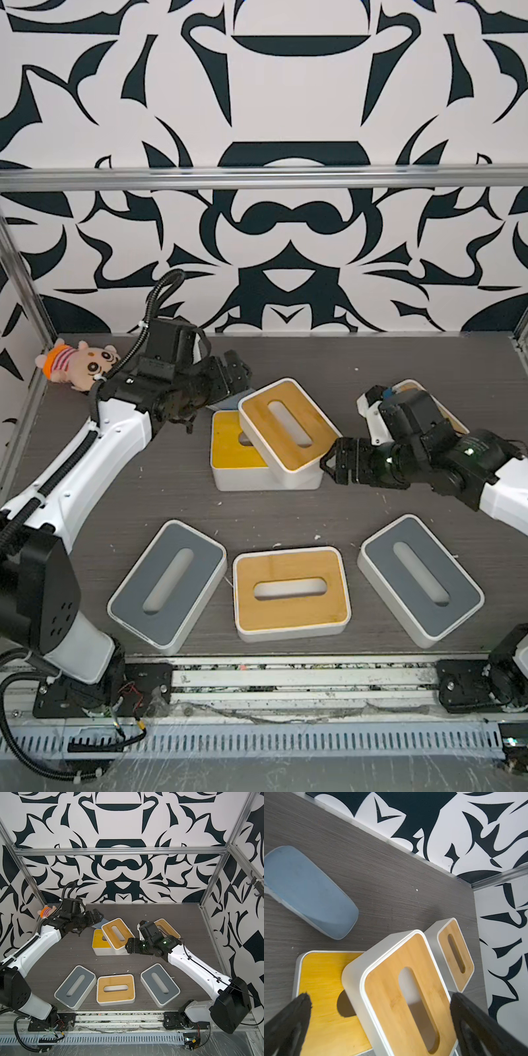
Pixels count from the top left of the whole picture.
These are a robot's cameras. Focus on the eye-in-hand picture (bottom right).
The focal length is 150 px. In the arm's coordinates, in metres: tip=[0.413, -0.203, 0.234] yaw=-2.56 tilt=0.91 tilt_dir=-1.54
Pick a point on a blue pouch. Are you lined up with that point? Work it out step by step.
Blue pouch: at (306, 889)
Going straight down, the gripper lands at: (325, 982)
Error right in the picture ~ -0.032 m
Error up in the picture ~ 0.133 m
Picture right, in the arm's axes = (cos(yaw), sin(yaw)) = (cos(-2.56), sin(-2.56)) = (-0.836, -0.549)
Picture up, in the arm's axes = (-sin(yaw), cos(yaw)) = (0.549, -0.836)
Move = error right * picture right + error up * picture up = -0.032 * (-0.836, -0.549) + 0.133 * (0.549, -0.836) = (0.100, -0.094) m
Goal = tip + move = (0.413, -0.203) + (0.100, -0.094) = (0.513, -0.297) m
Distance to move = sqrt(0.100**2 + (-0.094)**2) = 0.137 m
Lined up (within 0.02 m)? 0.137 >= 0.02, so no
